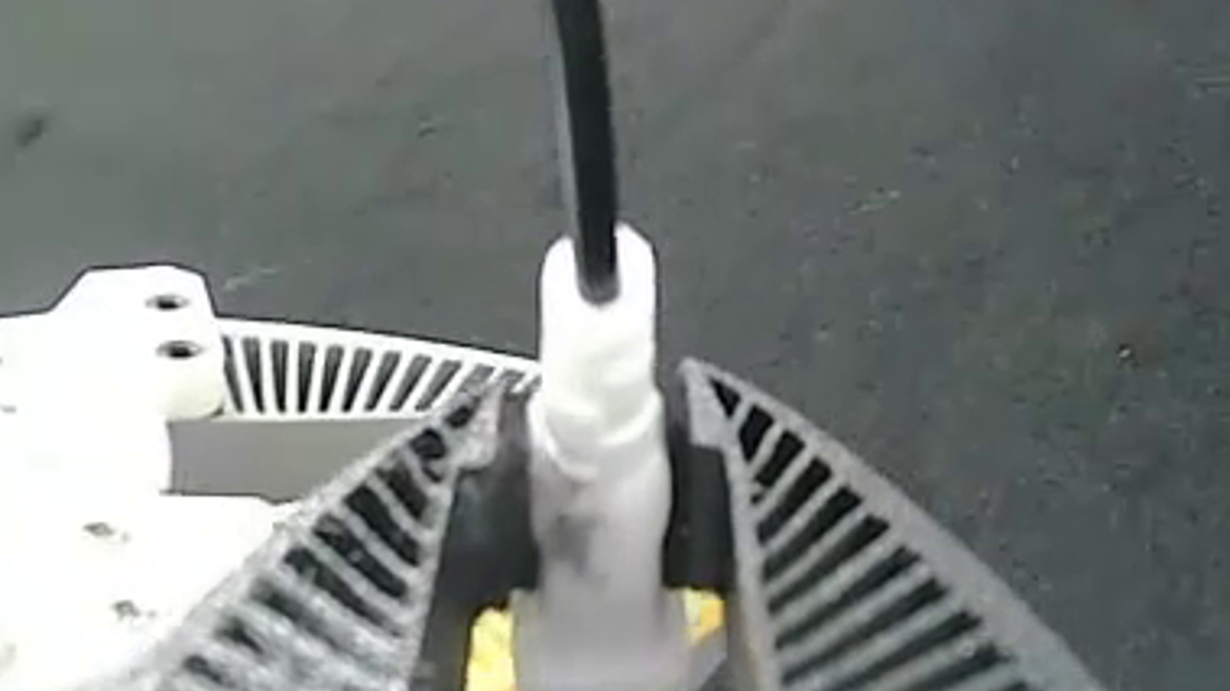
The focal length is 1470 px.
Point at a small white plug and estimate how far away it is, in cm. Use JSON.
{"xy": [589, 553], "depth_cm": 12.1}
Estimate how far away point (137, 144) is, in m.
0.465
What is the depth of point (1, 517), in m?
0.143
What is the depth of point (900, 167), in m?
0.328
